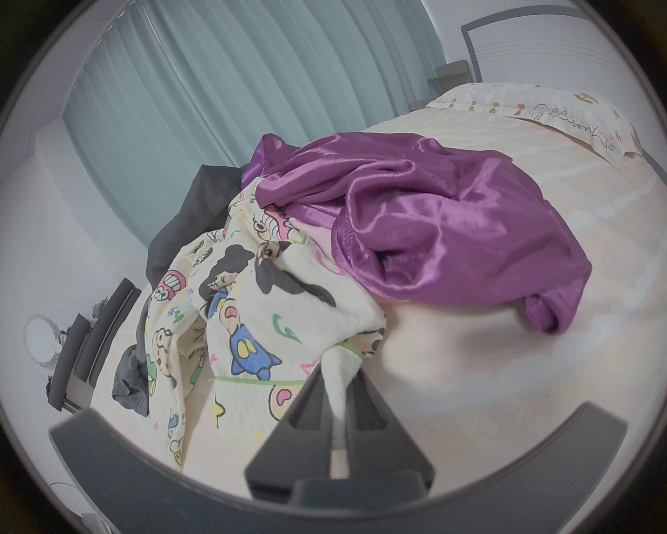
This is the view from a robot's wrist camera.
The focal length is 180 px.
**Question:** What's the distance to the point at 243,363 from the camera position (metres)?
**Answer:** 0.095 metres

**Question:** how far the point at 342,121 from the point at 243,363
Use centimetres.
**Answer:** 133.9 centimetres

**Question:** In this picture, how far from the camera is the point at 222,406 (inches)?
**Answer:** 3.4 inches

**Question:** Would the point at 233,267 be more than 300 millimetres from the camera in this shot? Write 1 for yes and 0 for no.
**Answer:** 0

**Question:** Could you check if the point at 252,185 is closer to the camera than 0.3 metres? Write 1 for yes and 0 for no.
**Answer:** 1

